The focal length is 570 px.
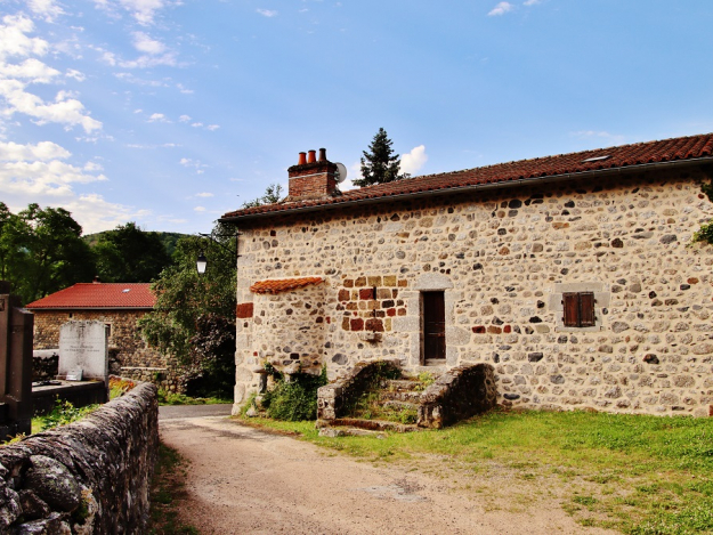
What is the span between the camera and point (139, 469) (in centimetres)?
455

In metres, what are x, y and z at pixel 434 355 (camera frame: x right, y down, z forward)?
(1.52, 1.73, 11.30)

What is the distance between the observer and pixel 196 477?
6491mm

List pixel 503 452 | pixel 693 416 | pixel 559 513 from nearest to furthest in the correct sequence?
pixel 559 513, pixel 503 452, pixel 693 416

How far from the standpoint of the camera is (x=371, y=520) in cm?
504

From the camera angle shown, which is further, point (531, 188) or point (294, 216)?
point (294, 216)

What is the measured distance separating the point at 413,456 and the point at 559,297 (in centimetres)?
426

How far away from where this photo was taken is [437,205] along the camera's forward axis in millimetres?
11274

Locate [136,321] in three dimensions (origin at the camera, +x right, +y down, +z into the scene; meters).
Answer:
(-10.30, 2.51, 26.53)

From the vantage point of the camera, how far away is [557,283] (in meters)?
10.1

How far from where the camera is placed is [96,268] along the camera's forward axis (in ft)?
145

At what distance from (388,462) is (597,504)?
2.73m

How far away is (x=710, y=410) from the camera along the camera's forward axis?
8845 mm

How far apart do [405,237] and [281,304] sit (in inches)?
114

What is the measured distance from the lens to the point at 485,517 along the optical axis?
5.09 meters

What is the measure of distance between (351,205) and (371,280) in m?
1.63

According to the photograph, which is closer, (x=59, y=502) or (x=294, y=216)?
(x=59, y=502)

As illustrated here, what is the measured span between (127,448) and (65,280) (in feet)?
132

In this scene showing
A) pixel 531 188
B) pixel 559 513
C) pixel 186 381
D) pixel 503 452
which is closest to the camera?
pixel 559 513

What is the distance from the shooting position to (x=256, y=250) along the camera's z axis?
43.3ft

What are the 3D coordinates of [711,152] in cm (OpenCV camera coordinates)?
(534, -174, 875)

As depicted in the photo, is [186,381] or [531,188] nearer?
[531,188]

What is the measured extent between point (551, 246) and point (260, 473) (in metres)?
6.38
